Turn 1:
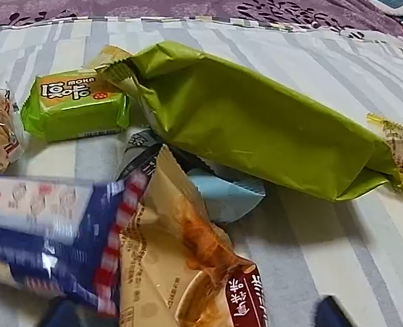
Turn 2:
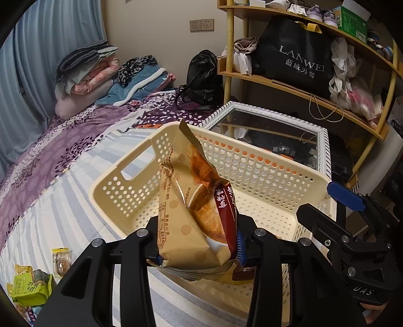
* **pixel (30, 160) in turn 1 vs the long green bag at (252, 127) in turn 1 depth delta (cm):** 6.6
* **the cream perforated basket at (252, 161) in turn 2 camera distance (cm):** 22.2
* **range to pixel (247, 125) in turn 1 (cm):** 13.3
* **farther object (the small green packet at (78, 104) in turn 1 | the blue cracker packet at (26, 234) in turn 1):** small green packet
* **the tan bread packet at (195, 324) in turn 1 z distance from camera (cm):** 8.8
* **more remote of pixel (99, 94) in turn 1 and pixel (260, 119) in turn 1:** pixel (99, 94) in turn 1
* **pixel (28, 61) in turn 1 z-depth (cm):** 30.7
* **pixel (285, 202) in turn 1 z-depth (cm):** 19.4
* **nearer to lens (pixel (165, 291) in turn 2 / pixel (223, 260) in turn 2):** pixel (223, 260) in turn 2
